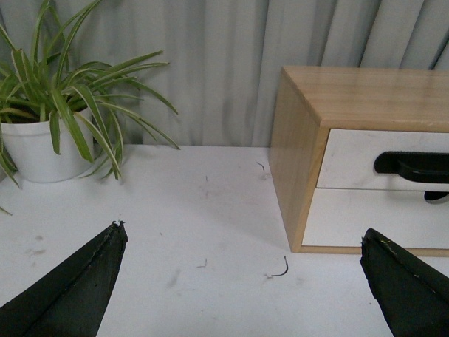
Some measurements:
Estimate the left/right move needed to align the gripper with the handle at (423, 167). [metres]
Around 0.234m to the right.
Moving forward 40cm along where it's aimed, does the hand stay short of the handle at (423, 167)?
no
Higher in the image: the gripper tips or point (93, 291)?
The gripper tips are higher in the image.
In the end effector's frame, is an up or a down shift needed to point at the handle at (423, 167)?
It's down.
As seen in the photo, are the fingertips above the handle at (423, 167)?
No.
